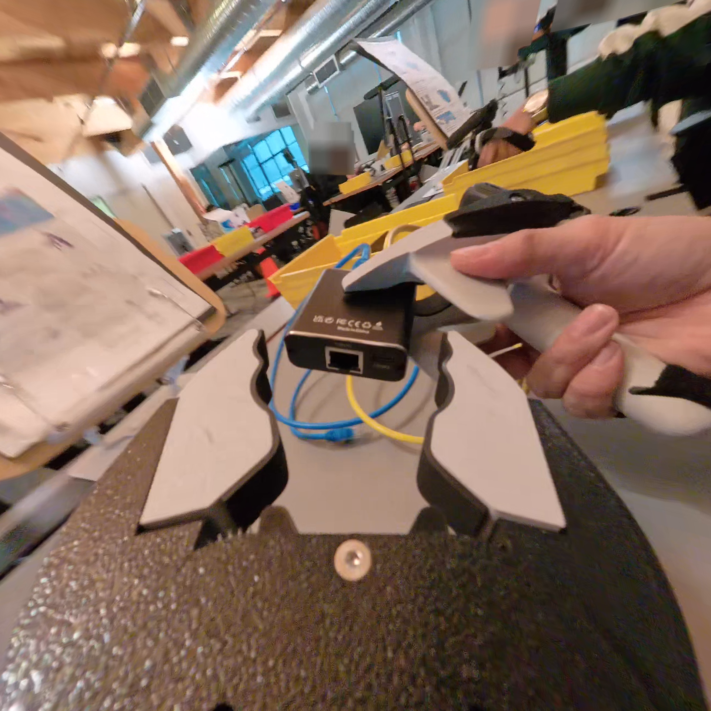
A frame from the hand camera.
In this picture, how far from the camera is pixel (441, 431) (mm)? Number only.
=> 77
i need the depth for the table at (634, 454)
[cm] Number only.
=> 18.4
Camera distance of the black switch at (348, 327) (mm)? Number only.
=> 128
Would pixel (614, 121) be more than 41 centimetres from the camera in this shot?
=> Yep.
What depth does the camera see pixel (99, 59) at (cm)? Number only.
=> 423.9
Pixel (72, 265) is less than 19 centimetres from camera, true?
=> Nope.
